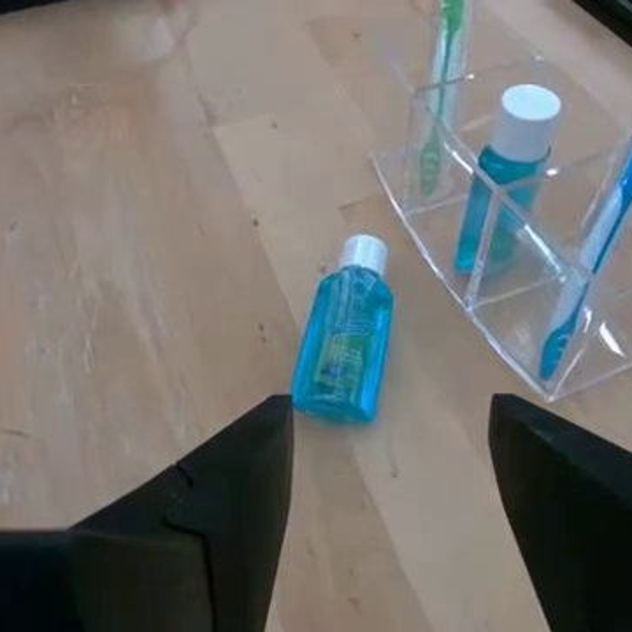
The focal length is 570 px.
Input: From the camera's view, is it untrue that the blue toothbrush at [627, 176] is not to the right of the green toothbrush at [441, 79]?
Output: Yes.
Input: If you ran np.fliplr on the photo, which side would the green toothbrush at [441, 79] appear on, left or right?
Output: Left.
Input: If this image were projected onto a thin screen and watched from in front of the screen, would the blue toothbrush at [627, 176] appear to the left or right of the blue white-capped tube at [506, 167]?
Output: Right.
Input: In the unaltered camera image, is the blue white-capped tube at [506, 167] to the right or left of the gripper?
Output: Right.
Input: If the items were listed from top to bottom as they appear in the image, would the blue toothbrush at [627, 176] come before the green toothbrush at [441, 79]?
Output: No.
